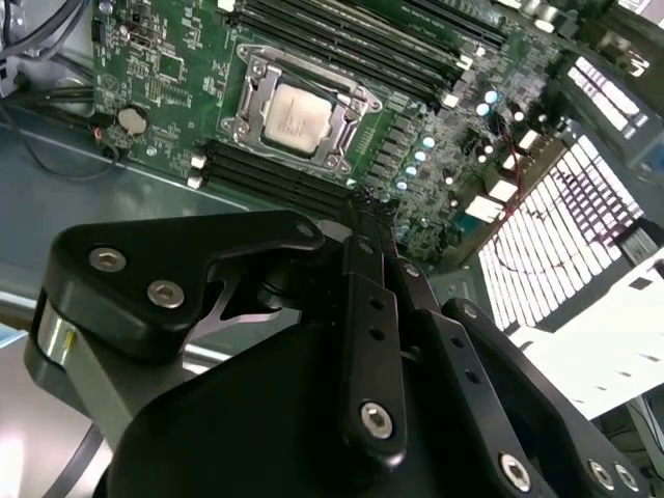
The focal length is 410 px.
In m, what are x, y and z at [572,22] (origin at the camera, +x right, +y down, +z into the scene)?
(0.110, -0.102, 0.185)

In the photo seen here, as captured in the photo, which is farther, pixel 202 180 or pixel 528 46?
pixel 202 180

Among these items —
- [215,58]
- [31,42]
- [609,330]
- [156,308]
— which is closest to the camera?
[156,308]

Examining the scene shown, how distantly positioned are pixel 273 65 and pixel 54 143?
188mm

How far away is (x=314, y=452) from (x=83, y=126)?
356 millimetres

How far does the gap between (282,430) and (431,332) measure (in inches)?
1.70

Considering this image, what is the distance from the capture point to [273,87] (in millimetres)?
274

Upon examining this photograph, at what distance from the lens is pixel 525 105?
274 mm

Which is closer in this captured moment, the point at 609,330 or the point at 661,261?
the point at 661,261

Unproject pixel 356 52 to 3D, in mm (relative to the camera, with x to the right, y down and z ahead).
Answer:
(16, -123, 258)

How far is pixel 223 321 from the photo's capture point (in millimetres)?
99

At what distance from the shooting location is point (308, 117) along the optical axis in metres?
0.286

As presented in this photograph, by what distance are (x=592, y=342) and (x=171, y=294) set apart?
53.7 cm

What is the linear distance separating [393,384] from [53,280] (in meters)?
0.061

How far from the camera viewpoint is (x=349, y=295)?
0.298ft

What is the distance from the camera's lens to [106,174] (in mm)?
315

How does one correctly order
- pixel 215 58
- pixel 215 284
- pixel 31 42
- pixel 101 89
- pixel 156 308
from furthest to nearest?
1. pixel 101 89
2. pixel 215 58
3. pixel 31 42
4. pixel 215 284
5. pixel 156 308

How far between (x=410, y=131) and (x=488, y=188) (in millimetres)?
69

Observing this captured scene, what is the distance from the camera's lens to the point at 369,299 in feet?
0.303

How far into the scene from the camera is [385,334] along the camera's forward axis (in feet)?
0.272

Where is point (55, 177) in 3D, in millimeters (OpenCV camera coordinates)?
(-199, -50, 295)

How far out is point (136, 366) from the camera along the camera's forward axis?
7.0 centimetres
